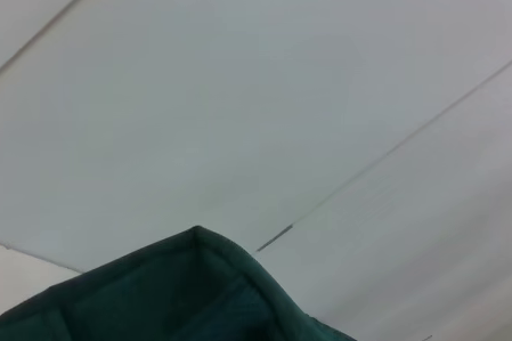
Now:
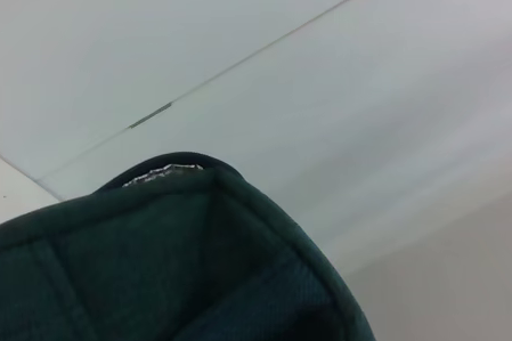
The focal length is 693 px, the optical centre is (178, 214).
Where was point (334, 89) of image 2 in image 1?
[451, 179]
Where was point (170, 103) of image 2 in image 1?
[291, 225]
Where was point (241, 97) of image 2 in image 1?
[357, 206]
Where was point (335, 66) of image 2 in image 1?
[447, 162]
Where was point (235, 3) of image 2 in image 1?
[336, 143]
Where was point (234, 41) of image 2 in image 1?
[341, 169]
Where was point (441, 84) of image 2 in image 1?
out of view
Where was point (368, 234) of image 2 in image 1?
out of view
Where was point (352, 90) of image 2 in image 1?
[471, 175]
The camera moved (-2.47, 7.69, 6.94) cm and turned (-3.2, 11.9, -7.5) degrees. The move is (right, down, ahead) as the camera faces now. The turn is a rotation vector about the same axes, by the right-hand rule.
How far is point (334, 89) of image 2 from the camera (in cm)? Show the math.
Same point in image 1: (451, 179)
Lens distortion: small
Corrected for the turn = (451, 179) rotated by (3.2, -11.9, 7.5) degrees = (301, 168)
Shift in y = 168 - 89 = 79 px
Pixels from centre = 168 - 214 = -46 px
Depth = (focal length * move down - pixels from centre * move ahead) / shift = (693 * 7.69 - (-46) * 6.94) / 79 = (5329.17 - (-319.24)) / 79 = 5648.41 / 79 = 71.5 cm
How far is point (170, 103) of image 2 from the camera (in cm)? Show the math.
Same point in image 1: (291, 225)
Lens distortion: small
Corrected for the turn = (291, 225) rotated by (3.2, -11.9, 7.5) degrees = (147, 191)
Shift in y = 191 - 103 = 88 px
Pixels from centre = 191 - 214 = -23 px
Depth = (focal length * move down - pixels from centre * move ahead) / shift = (693 * 7.69 - (-23) * 6.94) / 88 = (5329.17 - (-159.62)) / 88 = 5488.79 / 88 = 62.4 cm
